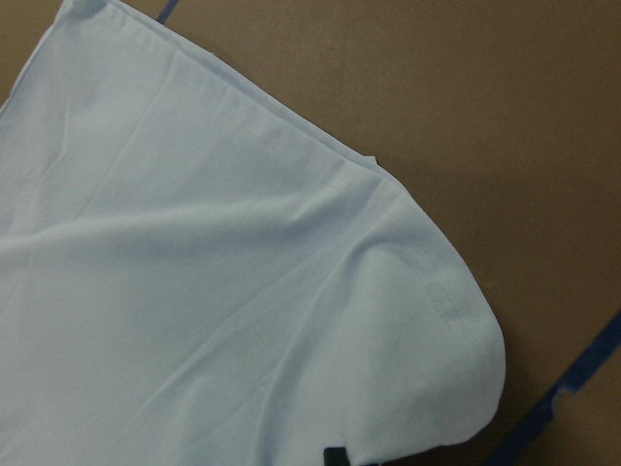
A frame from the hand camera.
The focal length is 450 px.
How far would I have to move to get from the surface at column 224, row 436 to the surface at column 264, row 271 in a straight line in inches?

That's roughly 4.0 inches.

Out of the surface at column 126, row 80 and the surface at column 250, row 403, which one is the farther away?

the surface at column 126, row 80

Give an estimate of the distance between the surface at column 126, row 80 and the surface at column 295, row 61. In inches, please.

Estimated: 5.9 inches.

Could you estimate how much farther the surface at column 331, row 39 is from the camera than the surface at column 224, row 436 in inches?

I'd say 1.6 inches.

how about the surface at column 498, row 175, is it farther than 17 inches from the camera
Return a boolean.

false

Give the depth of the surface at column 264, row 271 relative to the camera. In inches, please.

Maybe 11.1 inches.

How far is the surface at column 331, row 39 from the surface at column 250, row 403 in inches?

Around 9.5 inches, point to point.

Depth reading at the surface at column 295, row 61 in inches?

12.4 inches from the camera.

